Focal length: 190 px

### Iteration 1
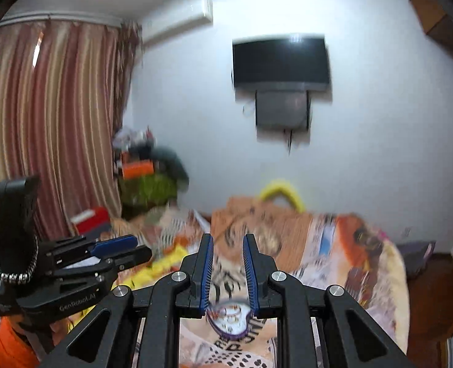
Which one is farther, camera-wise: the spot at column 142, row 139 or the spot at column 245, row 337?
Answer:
It's the spot at column 142, row 139.
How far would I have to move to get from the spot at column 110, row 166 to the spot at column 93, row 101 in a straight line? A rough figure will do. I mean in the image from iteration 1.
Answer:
I get 2 feet.

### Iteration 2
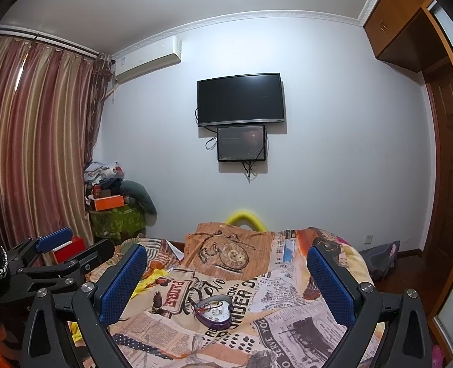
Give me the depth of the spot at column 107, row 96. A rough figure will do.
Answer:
It's roughly 6 feet from the lens.
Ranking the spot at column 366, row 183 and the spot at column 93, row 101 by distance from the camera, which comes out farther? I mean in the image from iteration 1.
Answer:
I'd go with the spot at column 93, row 101.
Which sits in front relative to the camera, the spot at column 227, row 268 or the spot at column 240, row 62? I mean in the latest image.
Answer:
The nearer one is the spot at column 227, row 268.
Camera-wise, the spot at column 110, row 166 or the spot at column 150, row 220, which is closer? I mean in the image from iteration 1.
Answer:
The spot at column 150, row 220, I think.
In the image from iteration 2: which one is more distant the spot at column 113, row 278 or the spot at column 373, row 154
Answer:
The spot at column 373, row 154 is farther.
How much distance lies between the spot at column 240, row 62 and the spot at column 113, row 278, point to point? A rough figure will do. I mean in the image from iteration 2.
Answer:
Somewhere around 6 feet.
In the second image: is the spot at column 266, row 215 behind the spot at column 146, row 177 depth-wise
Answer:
No.
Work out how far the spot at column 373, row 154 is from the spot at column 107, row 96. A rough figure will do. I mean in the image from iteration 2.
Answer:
Around 10 feet, point to point.
